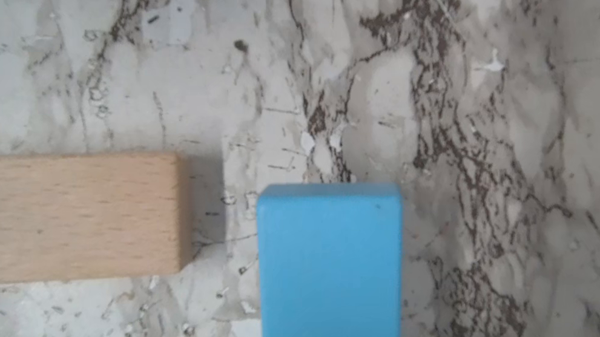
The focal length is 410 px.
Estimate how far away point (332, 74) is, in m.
0.122
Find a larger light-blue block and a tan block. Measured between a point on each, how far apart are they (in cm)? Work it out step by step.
Larger light-blue block: at (327, 227), depth ≈ 8.1 cm
Tan block: at (20, 218), depth ≈ 9.9 cm
Difference across the image ≈ 7.5 cm
Depth difference = 9.9 − 8.1 = 1.8 cm
Distance = √(difference across the image² + depth difference²) = √(7.5² + 1.8²) = 7.7 cm
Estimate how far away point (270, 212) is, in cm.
8.1
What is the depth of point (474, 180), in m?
0.127
